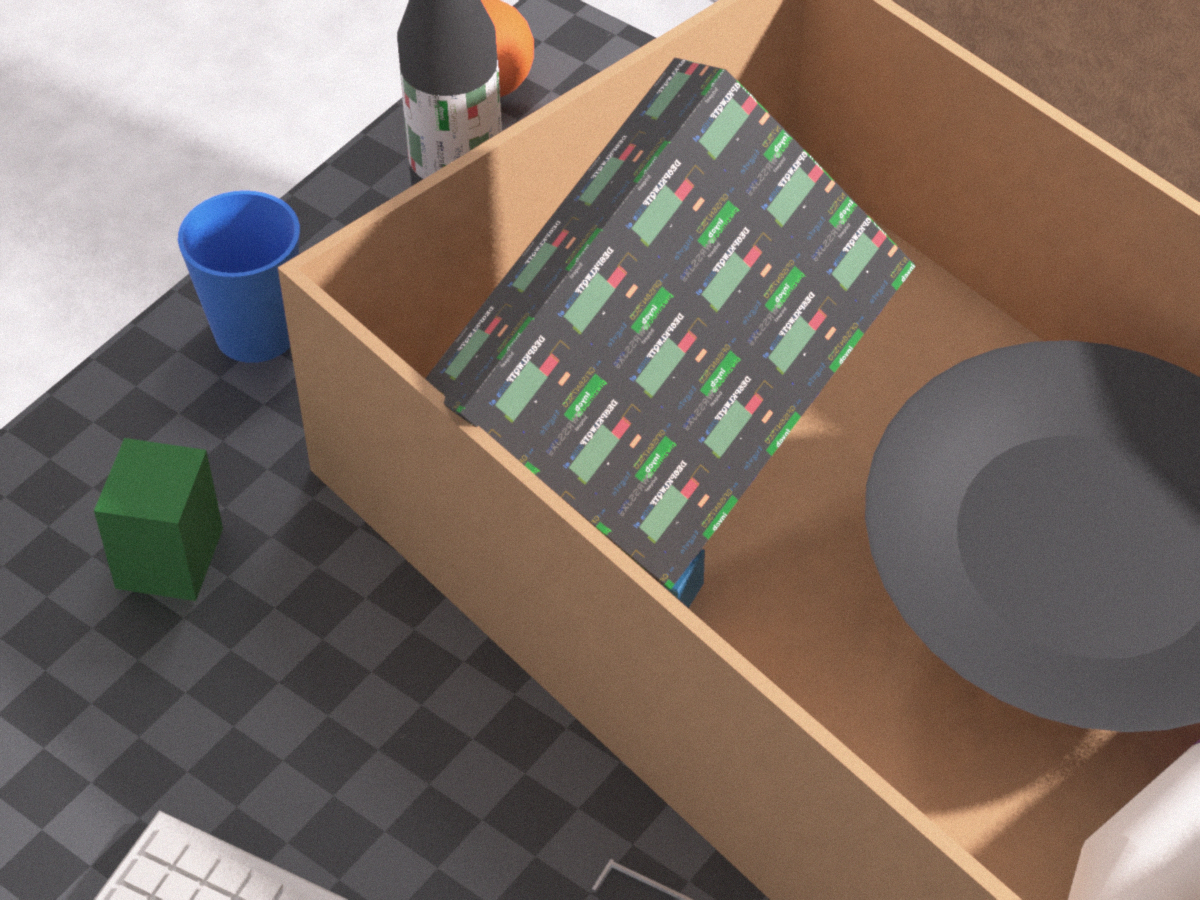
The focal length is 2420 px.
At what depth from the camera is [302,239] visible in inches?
60.81

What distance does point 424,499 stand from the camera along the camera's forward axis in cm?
130.8

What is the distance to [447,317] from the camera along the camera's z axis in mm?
1414

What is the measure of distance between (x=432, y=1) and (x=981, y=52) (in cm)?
71.1

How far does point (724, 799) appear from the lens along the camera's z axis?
1212mm

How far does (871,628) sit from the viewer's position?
1.34 m

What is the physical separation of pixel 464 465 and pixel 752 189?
0.21 metres

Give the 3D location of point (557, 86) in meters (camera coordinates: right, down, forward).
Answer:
(-0.029, -0.246, 1.636)

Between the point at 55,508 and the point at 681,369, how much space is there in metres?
0.39

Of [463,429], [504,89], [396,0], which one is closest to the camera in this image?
[463,429]

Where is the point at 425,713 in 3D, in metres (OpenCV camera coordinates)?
(-0.095, 0.143, 1.311)

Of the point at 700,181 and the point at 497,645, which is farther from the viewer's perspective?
the point at 497,645

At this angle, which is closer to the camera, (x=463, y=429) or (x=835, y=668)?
(x=463, y=429)

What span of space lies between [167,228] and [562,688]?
1.47 metres

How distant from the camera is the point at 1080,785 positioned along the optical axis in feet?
4.18

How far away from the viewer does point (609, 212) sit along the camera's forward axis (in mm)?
1228

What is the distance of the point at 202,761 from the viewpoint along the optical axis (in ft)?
4.24
